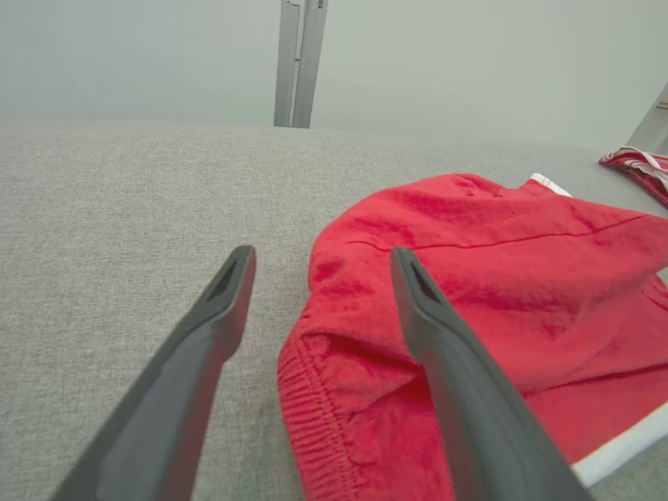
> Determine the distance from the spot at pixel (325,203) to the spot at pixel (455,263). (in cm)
13.0 centimetres
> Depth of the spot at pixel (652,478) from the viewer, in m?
0.172 metres
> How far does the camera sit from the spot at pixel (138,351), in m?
0.156 metres
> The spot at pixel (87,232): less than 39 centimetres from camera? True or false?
true
